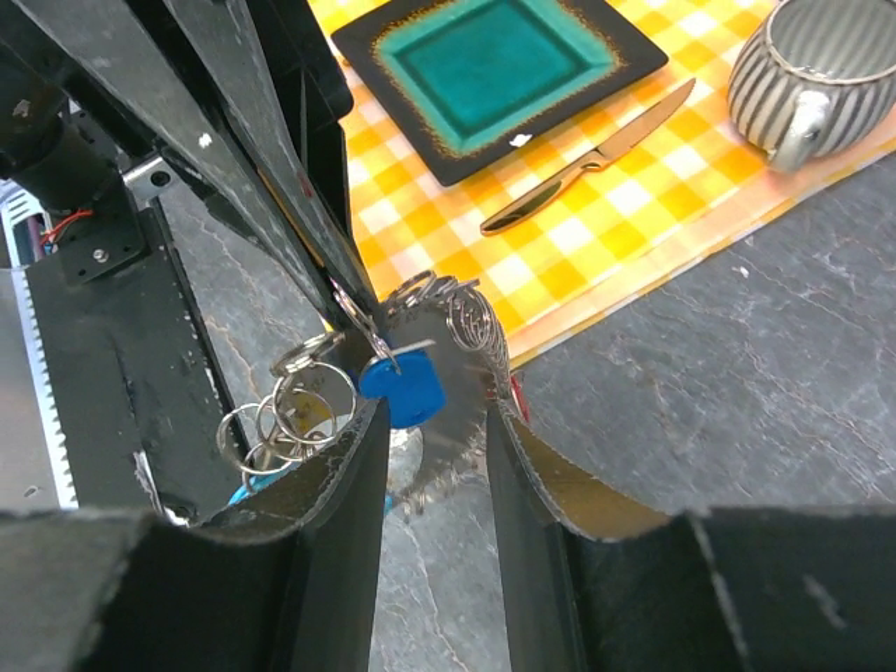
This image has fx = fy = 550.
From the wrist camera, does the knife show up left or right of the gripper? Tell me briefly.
Right, as far as I can tell.
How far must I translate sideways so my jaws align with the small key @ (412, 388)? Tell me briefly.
0.3 inches left, approximately.
